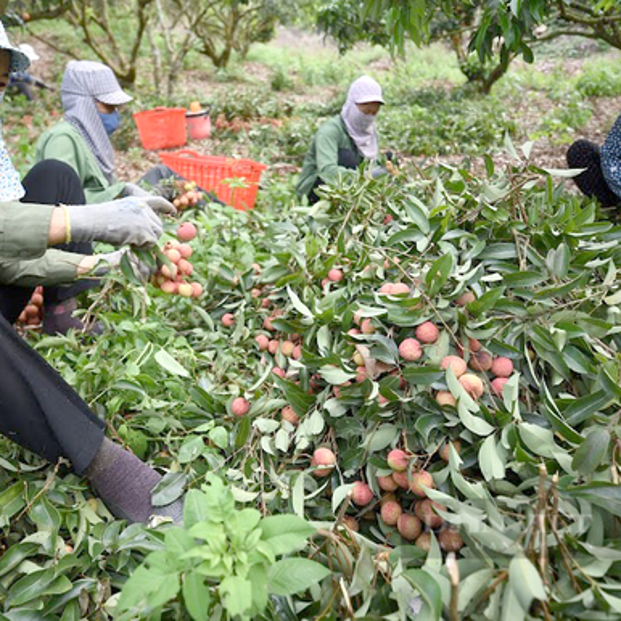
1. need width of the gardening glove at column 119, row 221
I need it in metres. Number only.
0.089
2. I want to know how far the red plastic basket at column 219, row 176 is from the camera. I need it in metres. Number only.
3.044
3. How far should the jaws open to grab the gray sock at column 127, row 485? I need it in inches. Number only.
4.2
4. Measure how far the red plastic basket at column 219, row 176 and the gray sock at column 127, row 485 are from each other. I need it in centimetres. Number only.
196.3
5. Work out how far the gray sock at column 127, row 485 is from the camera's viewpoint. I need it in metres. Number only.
1.262
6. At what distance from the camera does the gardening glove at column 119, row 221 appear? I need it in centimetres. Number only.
139.1
